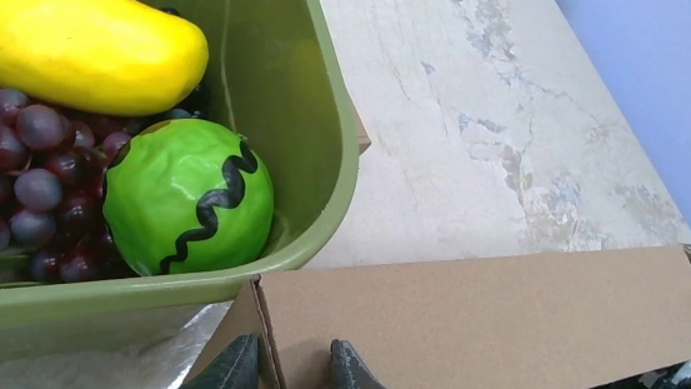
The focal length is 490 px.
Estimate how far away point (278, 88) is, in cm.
24.6
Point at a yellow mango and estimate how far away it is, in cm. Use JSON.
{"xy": [44, 31], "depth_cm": 22.0}
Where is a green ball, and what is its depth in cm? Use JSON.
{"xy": [189, 195], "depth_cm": 20.4}
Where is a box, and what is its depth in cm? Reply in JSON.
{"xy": [475, 339], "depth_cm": 17.1}
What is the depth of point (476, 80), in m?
0.554
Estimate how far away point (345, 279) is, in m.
0.160
